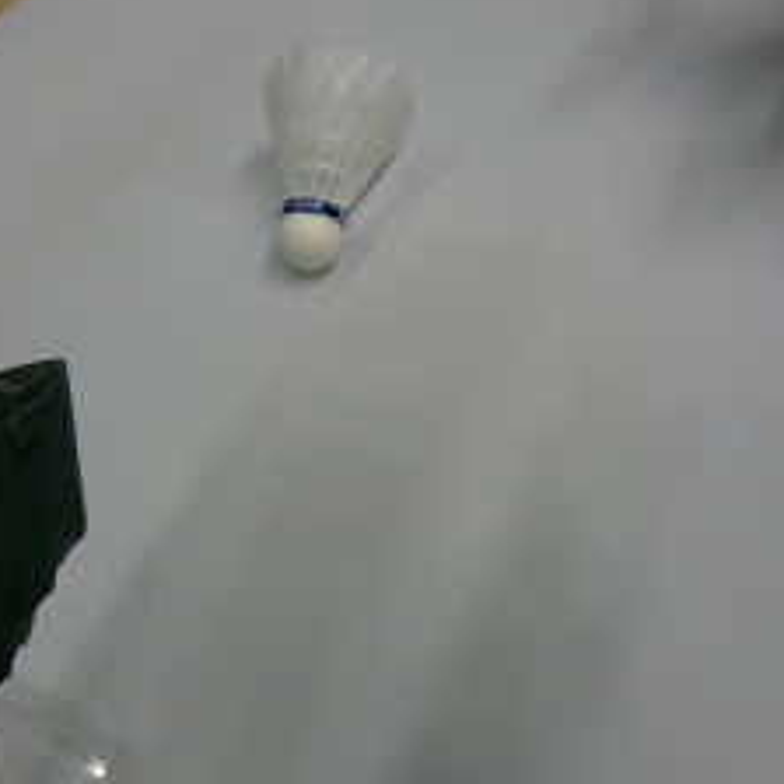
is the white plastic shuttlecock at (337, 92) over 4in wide No
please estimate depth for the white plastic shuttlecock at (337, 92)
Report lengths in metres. 0.286m
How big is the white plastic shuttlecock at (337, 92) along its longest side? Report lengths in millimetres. 74mm
